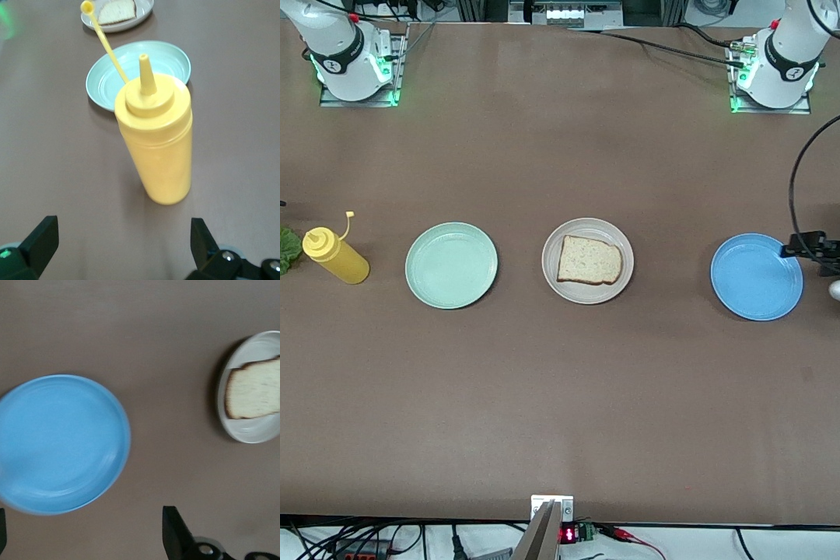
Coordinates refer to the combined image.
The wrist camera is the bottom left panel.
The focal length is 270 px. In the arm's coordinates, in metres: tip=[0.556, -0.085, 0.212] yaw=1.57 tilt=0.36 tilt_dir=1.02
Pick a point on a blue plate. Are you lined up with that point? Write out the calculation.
Blue plate: pixel (54, 443)
Where the gripper would land: (46, 419)
Error right in the image ≈ 0.008 m
Error up in the image ≈ -0.037 m
Image right, in the arm's axes = (cos(yaw), sin(yaw)) = (cos(1.57), sin(1.57)) = (0.001, 1.000)
Image up, in the arm's axes = (-sin(yaw), cos(yaw)) = (-1.000, 0.001)
Move = error right · image right + error up · image up = 0.008 · (0.001, 1.000) + (-0.037) · (-1.000, 0.001) = (0.037, 0.008) m
New position = tip + move = (0.556, -0.085) + (0.037, 0.008) = (0.593, -0.077) m
Distance to move = √(0.037² + 0.008²) = 0.038 m
Lined up (within 0.02 m)? 0.038 ≥ 0.02, so no
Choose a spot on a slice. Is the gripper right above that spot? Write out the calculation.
Slice: pixel (257, 386)
Where the gripper would land: (46, 419)
Error right in the image ≈ 0.364 m
Error up in the image ≈ 0.016 m
Image right, in the arm's axes = (cos(yaw), sin(yaw)) = (cos(1.57), sin(1.57)) = (0.001, 1.000)
Image up, in the arm's axes = (-sin(yaw), cos(yaw)) = (-1.000, 0.001)
Move = error right · image right + error up · image up = 0.364 · (0.001, 1.000) + 0.016 · (-1.000, 0.001) = (-0.016, 0.364) m
New position = tip + move = (0.556, -0.085) + (-0.016, 0.364) = (0.540, 0.279) m
Distance to move = √((-0.016)² + 0.364²) = 0.364 m
Lined up (within 0.02 m)? 0.364 ≥ 0.02, so no
